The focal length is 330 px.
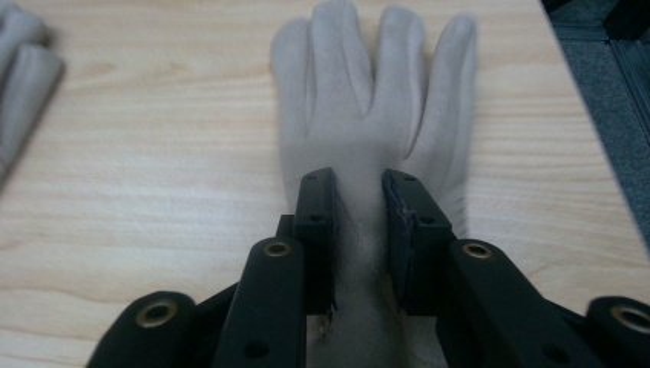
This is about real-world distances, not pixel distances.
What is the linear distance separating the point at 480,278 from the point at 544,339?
0.049 feet

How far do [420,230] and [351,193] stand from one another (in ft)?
0.100

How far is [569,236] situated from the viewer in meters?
0.117

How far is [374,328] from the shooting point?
3.25 inches

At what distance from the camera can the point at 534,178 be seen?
0.424ft

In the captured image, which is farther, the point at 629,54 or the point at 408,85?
the point at 629,54

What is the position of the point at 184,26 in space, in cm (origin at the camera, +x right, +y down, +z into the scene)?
(-7.7, -8.6, 18.2)

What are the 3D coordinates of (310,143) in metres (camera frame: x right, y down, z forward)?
(-0.005, -0.014, 0.117)

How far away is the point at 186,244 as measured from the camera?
0.122m

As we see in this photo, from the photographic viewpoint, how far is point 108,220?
12.8cm

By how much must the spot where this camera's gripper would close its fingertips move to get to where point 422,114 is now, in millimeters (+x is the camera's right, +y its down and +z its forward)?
(25, -31, 4)

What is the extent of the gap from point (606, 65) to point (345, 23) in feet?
3.859

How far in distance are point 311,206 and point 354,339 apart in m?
0.035

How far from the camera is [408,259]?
0.074 m

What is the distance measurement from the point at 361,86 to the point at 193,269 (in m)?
0.091

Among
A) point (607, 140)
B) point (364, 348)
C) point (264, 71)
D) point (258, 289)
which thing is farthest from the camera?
point (607, 140)

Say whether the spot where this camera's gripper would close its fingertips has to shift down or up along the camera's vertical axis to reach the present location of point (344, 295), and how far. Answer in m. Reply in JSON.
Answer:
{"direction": "down", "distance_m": 0.023}

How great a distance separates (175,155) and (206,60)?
5.7cm

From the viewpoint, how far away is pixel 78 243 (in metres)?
0.123

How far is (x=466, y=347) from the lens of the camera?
0.204ft

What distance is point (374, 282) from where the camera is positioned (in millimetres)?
87

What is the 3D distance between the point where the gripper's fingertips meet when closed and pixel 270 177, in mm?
37

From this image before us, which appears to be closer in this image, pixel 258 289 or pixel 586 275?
pixel 258 289

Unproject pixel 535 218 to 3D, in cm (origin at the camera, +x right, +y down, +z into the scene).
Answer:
(7.7, 1.3, 12.1)

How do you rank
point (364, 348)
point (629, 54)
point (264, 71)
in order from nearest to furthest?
point (364, 348), point (264, 71), point (629, 54)

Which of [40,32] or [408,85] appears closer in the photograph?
[408,85]

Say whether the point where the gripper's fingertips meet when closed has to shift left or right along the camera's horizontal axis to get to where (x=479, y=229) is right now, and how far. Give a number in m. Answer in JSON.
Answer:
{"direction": "right", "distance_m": 0.046}
